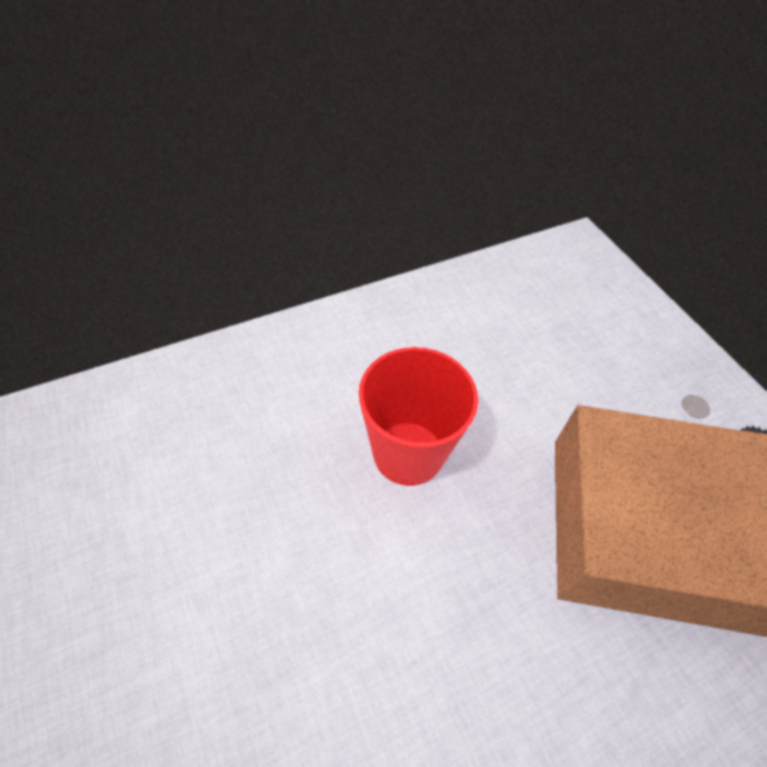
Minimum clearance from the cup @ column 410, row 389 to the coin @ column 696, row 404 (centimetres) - 21.5 cm
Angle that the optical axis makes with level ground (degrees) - 55 degrees
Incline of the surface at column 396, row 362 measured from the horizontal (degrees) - 81 degrees
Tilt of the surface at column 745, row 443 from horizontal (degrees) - 0 degrees
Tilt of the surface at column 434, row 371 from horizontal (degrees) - 82 degrees
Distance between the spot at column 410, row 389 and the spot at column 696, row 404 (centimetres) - 26.0 cm
